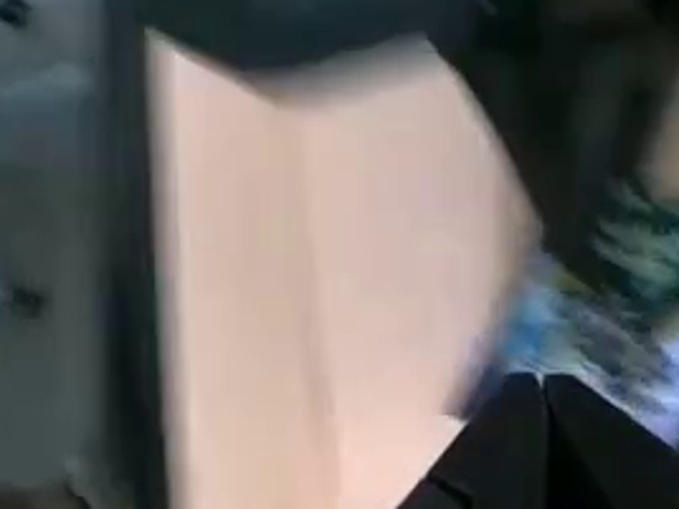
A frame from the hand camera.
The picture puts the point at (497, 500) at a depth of 2.7 inches.
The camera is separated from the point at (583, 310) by 7.7 inches.
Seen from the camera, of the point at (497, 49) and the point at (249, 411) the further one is the point at (249, 411).
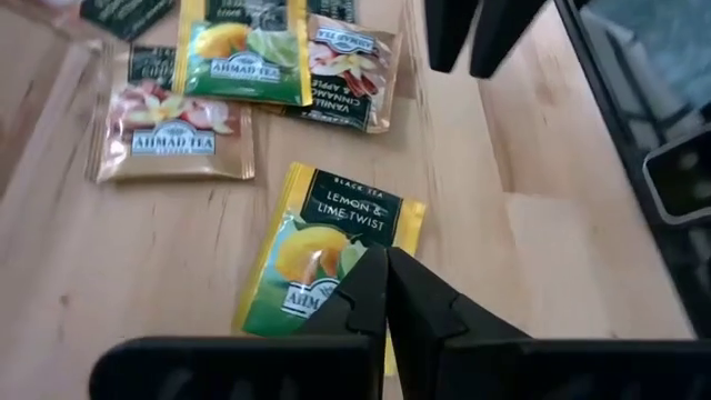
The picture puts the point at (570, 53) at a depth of 10.6 inches.
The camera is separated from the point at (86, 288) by 5.0 inches.
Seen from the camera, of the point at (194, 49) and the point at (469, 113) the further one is the point at (469, 113).
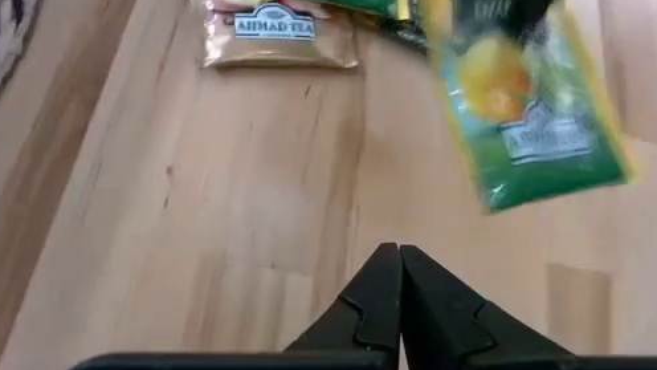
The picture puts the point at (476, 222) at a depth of 6.7 inches.
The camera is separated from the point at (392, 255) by 3.9 inches.
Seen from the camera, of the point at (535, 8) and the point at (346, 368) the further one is the point at (535, 8).
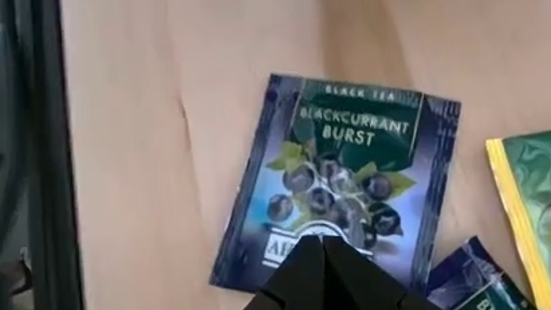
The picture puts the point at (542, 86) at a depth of 5.0 inches.
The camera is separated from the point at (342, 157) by 5.3 inches.
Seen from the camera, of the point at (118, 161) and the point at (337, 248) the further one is the point at (118, 161).
